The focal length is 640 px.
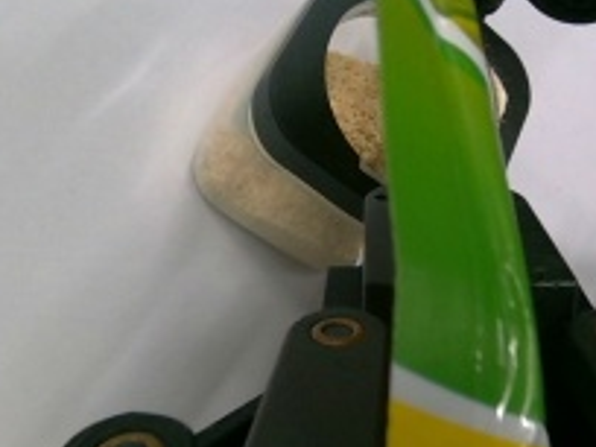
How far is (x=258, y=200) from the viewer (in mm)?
210

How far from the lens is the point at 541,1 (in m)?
0.186

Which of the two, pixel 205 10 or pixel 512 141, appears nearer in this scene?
pixel 512 141

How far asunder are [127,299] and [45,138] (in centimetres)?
5.8

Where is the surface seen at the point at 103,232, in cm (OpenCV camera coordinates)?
(-6.3, 0.3, 21.8)

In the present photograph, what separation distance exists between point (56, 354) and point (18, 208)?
47 mm

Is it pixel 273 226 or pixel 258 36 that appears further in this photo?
pixel 258 36

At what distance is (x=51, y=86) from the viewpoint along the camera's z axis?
21.9cm

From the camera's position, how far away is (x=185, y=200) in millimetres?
230

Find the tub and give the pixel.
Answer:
(261, 176)

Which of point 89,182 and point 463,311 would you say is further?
point 89,182

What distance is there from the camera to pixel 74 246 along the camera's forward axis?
21.4 centimetres

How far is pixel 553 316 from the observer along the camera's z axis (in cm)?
8.0

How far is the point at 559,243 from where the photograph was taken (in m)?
0.299

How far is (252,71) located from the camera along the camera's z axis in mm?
248

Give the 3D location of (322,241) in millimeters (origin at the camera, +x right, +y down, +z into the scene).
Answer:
(9, 6, 214)

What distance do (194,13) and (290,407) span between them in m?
0.204

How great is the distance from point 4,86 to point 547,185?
233 millimetres
